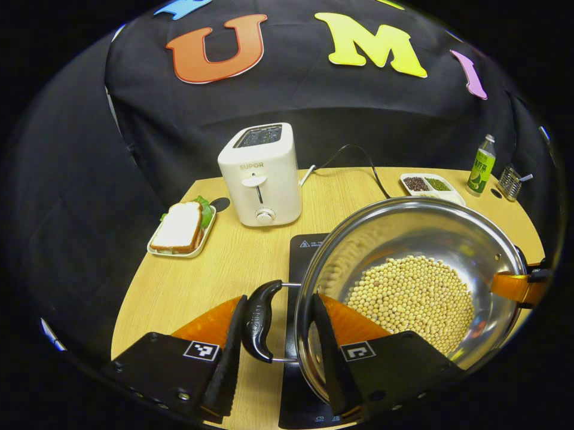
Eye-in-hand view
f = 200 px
| the small tray seen at (186, 255) depth from viewpoint | 286mm |
| straight-line distance the black induction cooktop seen at (305, 251) to the small tray seen at (186, 255) | 202mm |
| the spot at (399, 186) or the black induction cooktop seen at (305, 251) nearer camera | the black induction cooktop seen at (305, 251) |
| more remote of the spot at (237, 303) and the spot at (290, 177) | the spot at (290, 177) |
| depth reading for the spot at (291, 146) | 264mm |
